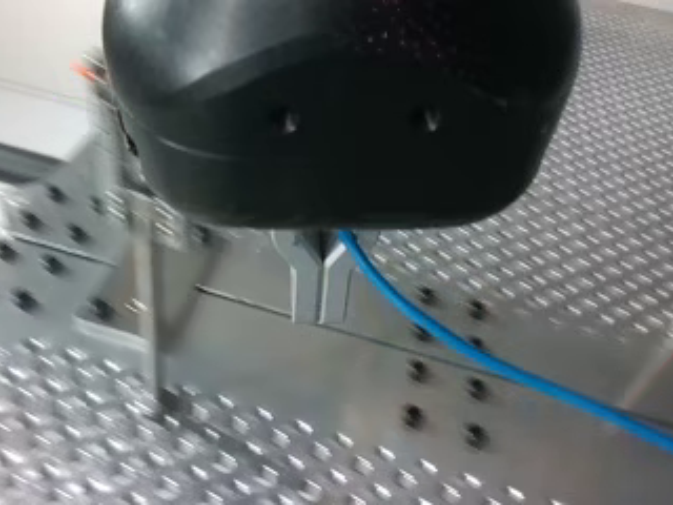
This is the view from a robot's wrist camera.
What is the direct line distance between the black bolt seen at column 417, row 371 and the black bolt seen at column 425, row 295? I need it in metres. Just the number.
0.06
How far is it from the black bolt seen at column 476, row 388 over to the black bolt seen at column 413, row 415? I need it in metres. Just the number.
0.04
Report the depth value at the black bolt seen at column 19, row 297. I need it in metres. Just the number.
0.35
